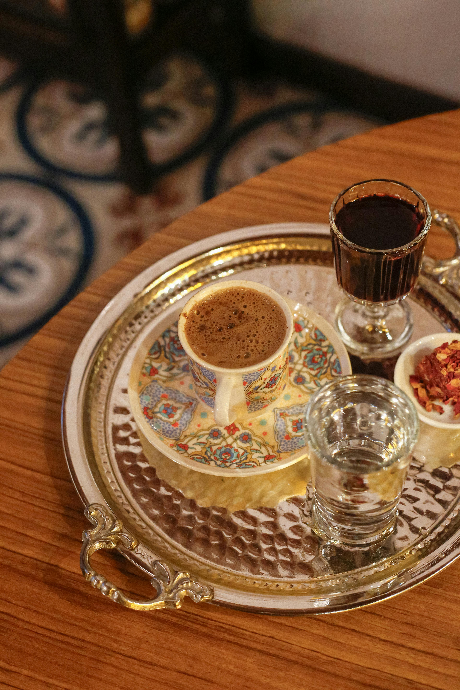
(1) The floral patterned saucer located at (196,419) is how far from the camera?
Solution: About 55.8 centimeters
(2) Please determine how far apart the tray handle located at (160,580) and the floral patterned coffee cup located at (243,381) are.
Solution: About 11.0 centimeters
(3) What depth would a depth sensor at the camera report for the clear drinking glass located at (379,266)?
Solution: About 53.6 centimeters
(4) What's the camera's distance to the spot at (445,156)?
Solution: About 65.0 centimeters
